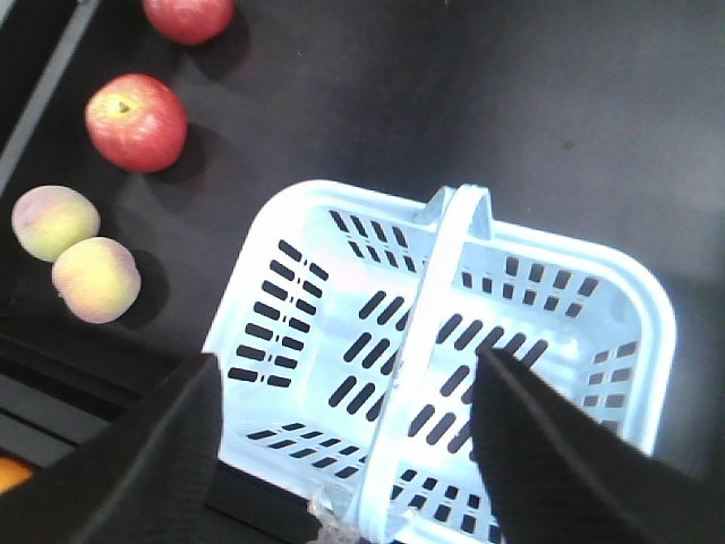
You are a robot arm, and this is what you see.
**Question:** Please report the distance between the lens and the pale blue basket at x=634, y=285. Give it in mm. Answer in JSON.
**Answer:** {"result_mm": 325}

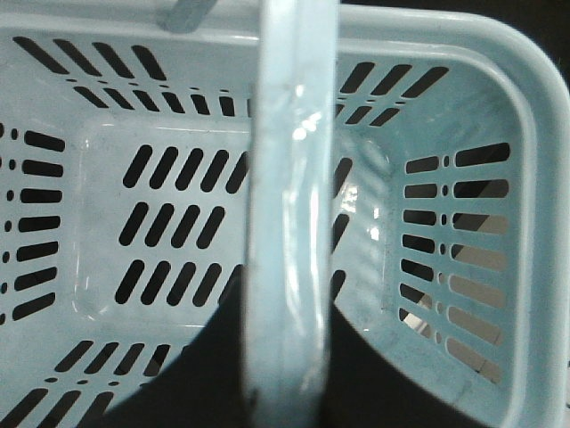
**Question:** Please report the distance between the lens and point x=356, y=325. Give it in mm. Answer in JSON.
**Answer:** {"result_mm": 312}

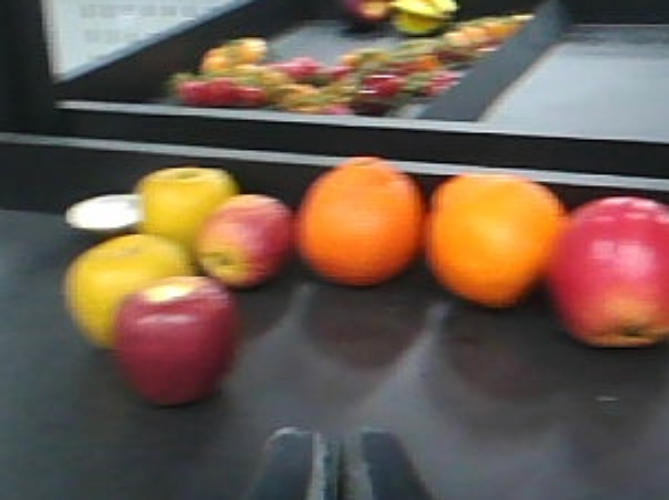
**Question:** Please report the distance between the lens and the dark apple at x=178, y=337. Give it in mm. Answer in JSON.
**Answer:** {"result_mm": 658}

